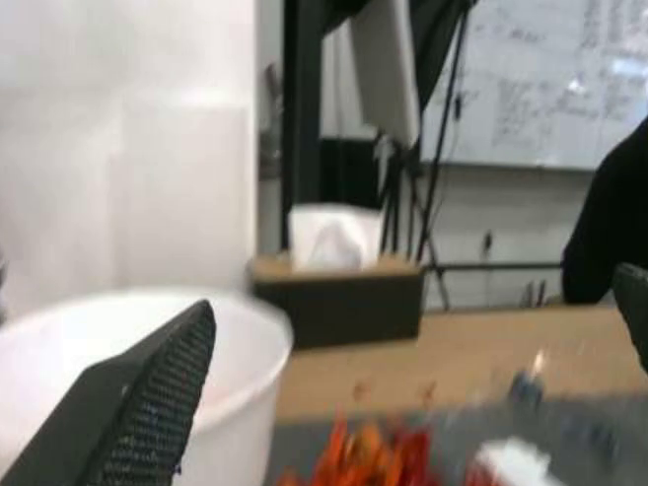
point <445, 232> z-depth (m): 2.8
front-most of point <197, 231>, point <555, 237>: point <197, 231>
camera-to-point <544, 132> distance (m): 2.6
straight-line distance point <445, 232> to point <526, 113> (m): 0.7
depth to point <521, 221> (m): 2.9
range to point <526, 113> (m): 2.5
